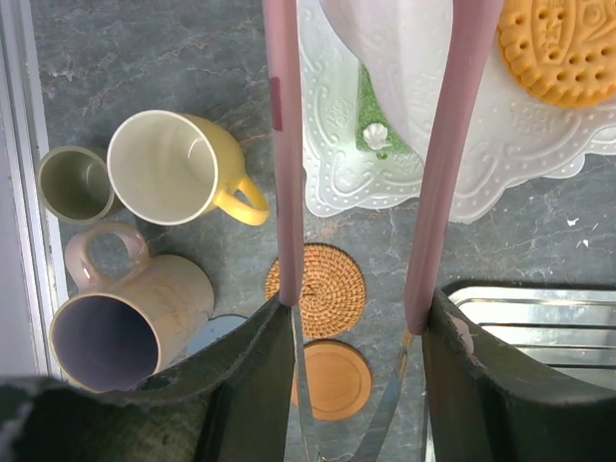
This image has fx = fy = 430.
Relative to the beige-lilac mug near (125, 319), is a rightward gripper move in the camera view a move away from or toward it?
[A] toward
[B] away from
B
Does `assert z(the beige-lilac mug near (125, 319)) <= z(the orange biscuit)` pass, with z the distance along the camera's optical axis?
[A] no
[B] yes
A
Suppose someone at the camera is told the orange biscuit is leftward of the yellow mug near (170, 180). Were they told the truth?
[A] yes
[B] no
B
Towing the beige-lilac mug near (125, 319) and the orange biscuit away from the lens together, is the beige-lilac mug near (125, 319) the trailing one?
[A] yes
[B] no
B
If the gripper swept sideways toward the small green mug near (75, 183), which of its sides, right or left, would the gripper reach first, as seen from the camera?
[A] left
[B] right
B
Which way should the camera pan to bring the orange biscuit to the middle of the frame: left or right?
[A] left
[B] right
B
